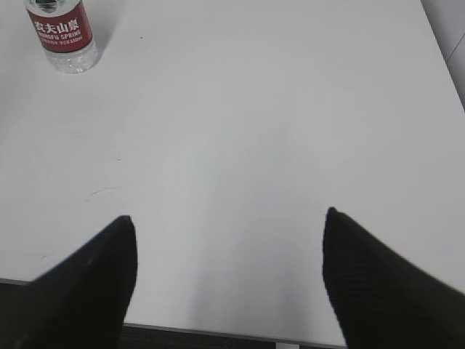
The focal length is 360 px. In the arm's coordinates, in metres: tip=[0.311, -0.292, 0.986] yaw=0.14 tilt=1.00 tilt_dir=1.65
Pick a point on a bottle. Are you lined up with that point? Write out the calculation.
Bottle: pixel (64, 36)
Spot straight below the gripper: (205, 328)
Offset right in the picture ≈ -0.169 m
Offset up in the picture ≈ 0.300 m
Picture right, in the arm's axes = (cos(yaw), sin(yaw)) = (cos(0.14), sin(0.14)) = (0.990, 0.140)
Picture up, in the arm's axes = (-sin(yaw), cos(yaw)) = (-0.140, 0.990)
Move = offset right × picture right + offset up × picture up = -0.169 × (0.990, 0.140) + 0.300 × (-0.140, 0.990) = (-0.209, 0.273) m
Target = tip + move = (0.311, -0.292) + (-0.209, 0.273) = (0.102, -0.019) m
Length of the move = √((-0.209)² + 0.273²) = 0.344 m
Lined up (within 0.02 m)? 0.344 ≥ 0.02, so no
